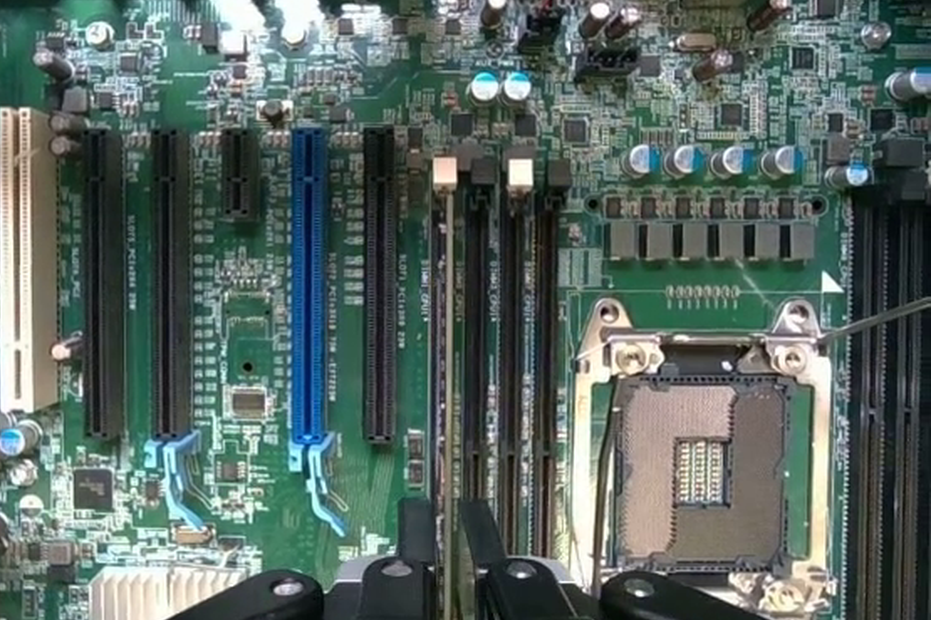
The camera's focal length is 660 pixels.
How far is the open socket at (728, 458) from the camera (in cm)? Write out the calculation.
Real size ~ 7.8 cm
Endpoints: (569, 458), (829, 458)
Apparent size = 829 - 569 = 260 px
Distance from the camera = focal length * real size / apparent size = 660 * 7.8 / 260 = 19.8 cm
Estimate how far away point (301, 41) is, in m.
0.195
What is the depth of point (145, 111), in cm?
19.7
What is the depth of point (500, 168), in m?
0.194
